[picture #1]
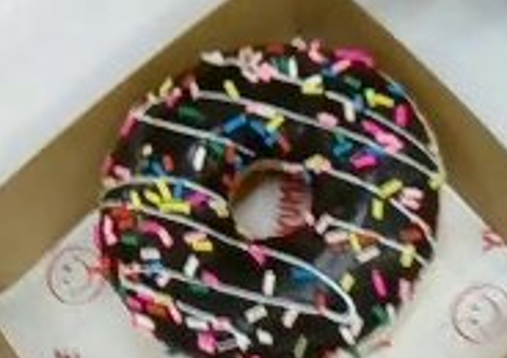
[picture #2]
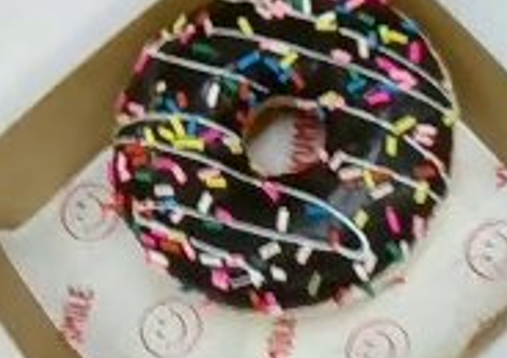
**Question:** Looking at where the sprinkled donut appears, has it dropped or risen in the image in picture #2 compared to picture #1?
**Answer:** risen

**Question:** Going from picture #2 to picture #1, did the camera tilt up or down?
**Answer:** up

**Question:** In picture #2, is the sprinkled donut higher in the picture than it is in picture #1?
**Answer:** yes

